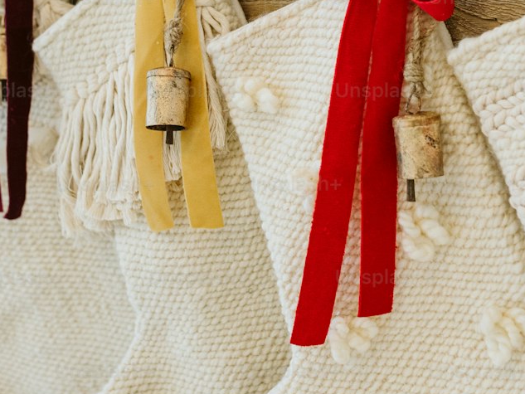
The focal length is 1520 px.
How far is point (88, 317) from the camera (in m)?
1.362
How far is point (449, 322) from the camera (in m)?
1.109
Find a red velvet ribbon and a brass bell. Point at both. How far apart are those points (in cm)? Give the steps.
Red velvet ribbon: at (365, 105), depth ≈ 108.6 cm
Brass bell: at (419, 148), depth ≈ 106.0 cm
Difference across the image ≈ 4.7 cm
Depth difference = 108.6 - 106.0 = 2.6 cm
Distance = √(difference across the image² + depth difference²) = √(4.7² + 2.6²) = 5.4 cm
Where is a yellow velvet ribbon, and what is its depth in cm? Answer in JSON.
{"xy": [187, 58], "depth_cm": 118.2}
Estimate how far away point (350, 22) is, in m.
1.084
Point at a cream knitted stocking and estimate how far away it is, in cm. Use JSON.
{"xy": [387, 376], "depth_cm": 112.9}
